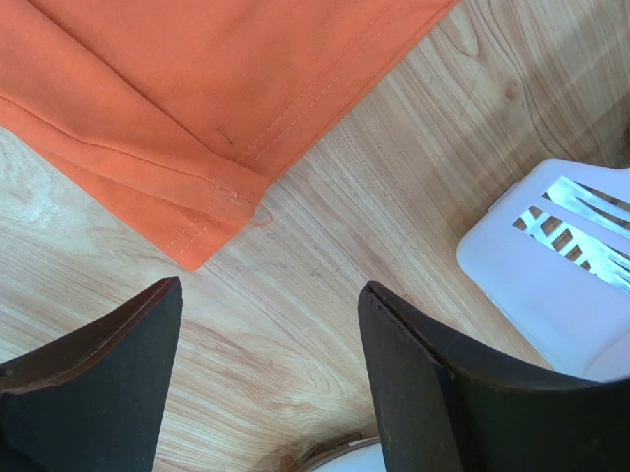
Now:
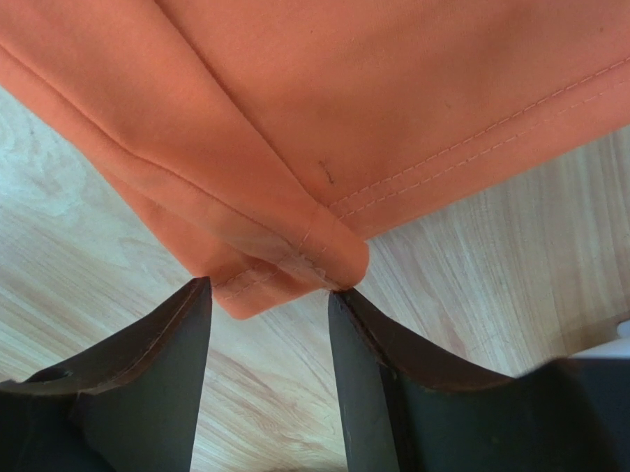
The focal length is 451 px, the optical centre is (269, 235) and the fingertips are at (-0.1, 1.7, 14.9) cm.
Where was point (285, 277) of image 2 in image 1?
[218, 224]
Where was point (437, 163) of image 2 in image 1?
[296, 108]
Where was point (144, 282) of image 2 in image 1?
[114, 265]
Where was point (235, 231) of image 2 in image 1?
[170, 186]
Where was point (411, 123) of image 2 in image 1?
[268, 82]
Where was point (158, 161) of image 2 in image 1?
[101, 143]
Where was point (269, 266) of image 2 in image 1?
[204, 217]
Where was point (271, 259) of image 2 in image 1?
[203, 208]
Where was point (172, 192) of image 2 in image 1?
[116, 164]
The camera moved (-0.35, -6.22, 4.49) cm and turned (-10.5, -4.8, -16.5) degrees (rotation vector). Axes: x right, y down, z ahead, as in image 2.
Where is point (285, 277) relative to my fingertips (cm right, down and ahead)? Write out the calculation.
In image 1: (218, 224)
Lens distortion: small
Corrected for the turn = (218, 224) rotated by (10.5, 4.8, 16.5) degrees = (272, 132)
Shift in y = 132 − 277 = -145 px
Pixels from centre = 132 − 235 = -103 px
Depth = (focal length × move down − pixels from centre × move ahead) / shift = (451 × (-6.22) − (-103) × 4.49) / (-145) = (-2805.22 − (-462.47)) / (-145) = -2342.75 / (-145) = 16.2 cm
Right of the camera = (x − centre x) × depth / focal length = (285 − 269) × 16.2 / 451 = 0.6 cm
Down from the camera = (y − centre y) × depth / focal length = (277 − 235) × 16.2 / 451 = 1.5 cm
From the fingertips = (right, down, depth) − fingertips = (0.6, 1.5, 16.2) − (-0.1, 1.7, 14.9) = (0.7, -0.2, 1.3) cm
Is that point where the fingertips would close? maybe
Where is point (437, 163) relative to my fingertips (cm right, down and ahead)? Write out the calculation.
In image 1: (296, 108)
Lens distortion: small
Corrected for the turn = (296, 108) rotated by (10.5, 4.8, 16.5) degrees = (388, 32)
Shift in y = 32 − 163 = -131 px
Pixels from centre = 32 − 235 = -203 px
Depth = (focal length × move down − pixels from centre × move ahead) / shift = (451 × (-6.22) − (-203) × 4.49) / (-131) = (-2805.22 − (-911.47)) / (-131) = -1893.75 / (-131) = 14.5 cm
Right of the camera = (x − centre x) × depth / focal length = (437 − 269) × 14.5 / 451 = 5.4 cm
Down from the camera = (y − centre y) × depth / focal length = (163 − 235) × 14.5 / 451 = -2.3 cm
From the fingertips = (right, down, depth) − fingertips = (5.4, -2.3, 14.5) − (-0.1, 1.7, 14.9) = (5.5, -4.0, -0.4) cm
Is that point where the fingertips would close? no
